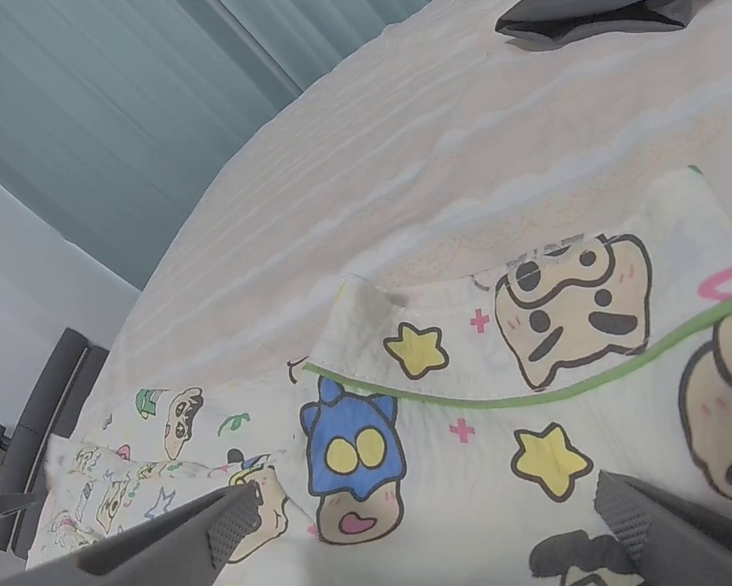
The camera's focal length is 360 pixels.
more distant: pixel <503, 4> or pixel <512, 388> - Pixel <503, 4>.
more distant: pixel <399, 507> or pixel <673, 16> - Pixel <673, 16>.
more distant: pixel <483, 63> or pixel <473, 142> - Pixel <483, 63>.
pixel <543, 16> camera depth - 20 centimeters.
